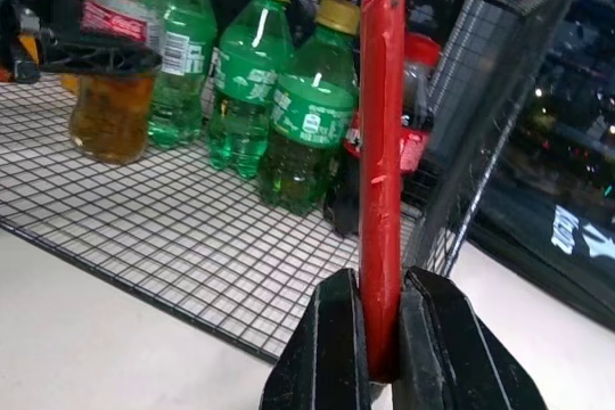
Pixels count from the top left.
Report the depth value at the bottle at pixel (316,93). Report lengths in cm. Close to 31.5 cm.
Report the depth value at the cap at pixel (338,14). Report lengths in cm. Close to 29.9 cm.
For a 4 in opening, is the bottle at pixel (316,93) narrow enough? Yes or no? Yes
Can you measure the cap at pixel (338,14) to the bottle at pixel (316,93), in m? approx 0.054 m
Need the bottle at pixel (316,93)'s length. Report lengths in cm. That's around 15.5 cm.
